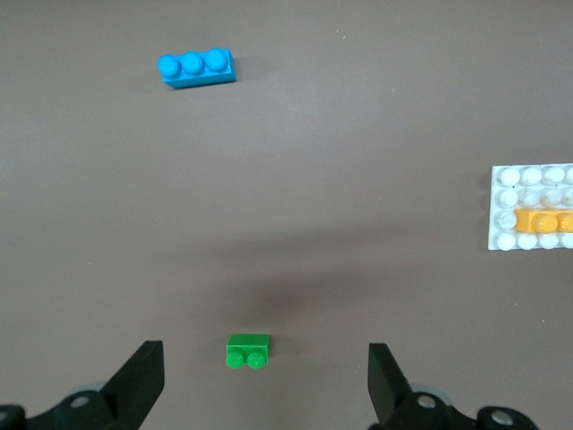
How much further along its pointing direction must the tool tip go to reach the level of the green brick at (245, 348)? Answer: approximately 34.3 cm
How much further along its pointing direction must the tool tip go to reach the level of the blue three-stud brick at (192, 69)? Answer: approximately 30.7 cm
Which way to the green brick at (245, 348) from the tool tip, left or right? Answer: left
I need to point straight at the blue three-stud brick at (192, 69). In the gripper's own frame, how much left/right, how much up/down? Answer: left: 11.7 cm, up: 23.1 cm
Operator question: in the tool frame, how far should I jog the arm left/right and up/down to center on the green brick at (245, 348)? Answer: left: 5.6 cm, down: 16.4 cm
